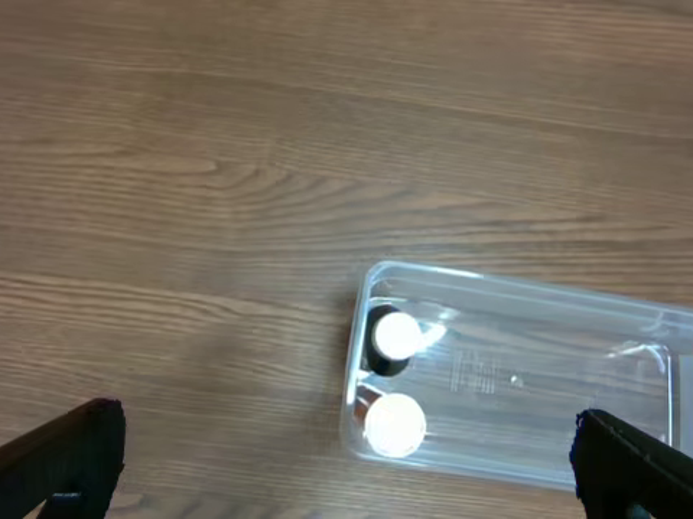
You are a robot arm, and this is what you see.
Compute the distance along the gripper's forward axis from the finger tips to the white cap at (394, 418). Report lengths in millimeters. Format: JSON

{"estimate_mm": 124}

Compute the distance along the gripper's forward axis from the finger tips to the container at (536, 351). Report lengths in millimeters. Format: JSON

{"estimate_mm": 273}

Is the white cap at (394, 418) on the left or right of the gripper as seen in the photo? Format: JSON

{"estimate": "right"}

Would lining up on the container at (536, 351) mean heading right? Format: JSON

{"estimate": true}

